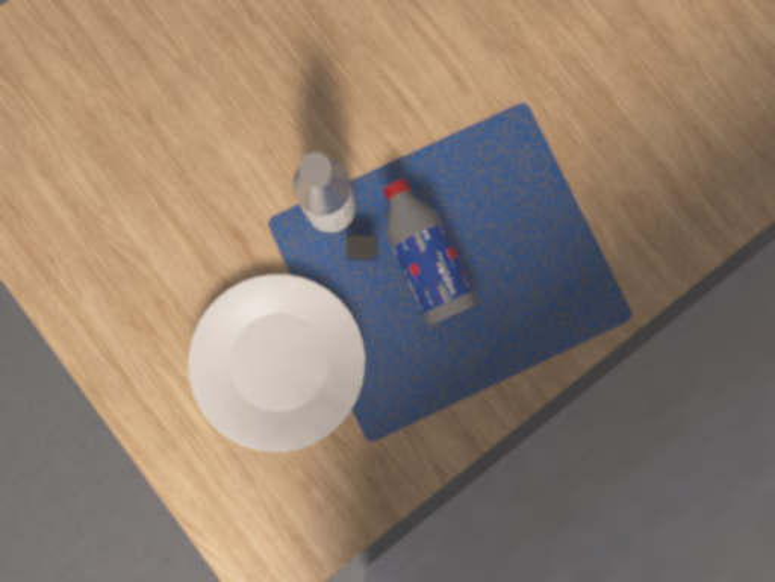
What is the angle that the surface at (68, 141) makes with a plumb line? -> About 90 deg.
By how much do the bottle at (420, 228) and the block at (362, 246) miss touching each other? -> About 1 centimeter.
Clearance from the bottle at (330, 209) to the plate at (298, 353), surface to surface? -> About 6 centimeters.
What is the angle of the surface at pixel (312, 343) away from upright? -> About 90 deg.
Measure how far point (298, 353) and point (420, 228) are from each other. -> About 20 centimeters.
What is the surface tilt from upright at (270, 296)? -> About 67 deg.
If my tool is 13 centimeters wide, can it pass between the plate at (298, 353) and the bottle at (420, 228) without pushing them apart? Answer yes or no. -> No.
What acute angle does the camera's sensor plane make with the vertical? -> About 85 deg.
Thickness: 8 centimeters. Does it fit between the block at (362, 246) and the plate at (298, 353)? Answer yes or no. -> No.
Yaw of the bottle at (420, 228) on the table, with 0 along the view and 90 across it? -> About 26 deg.
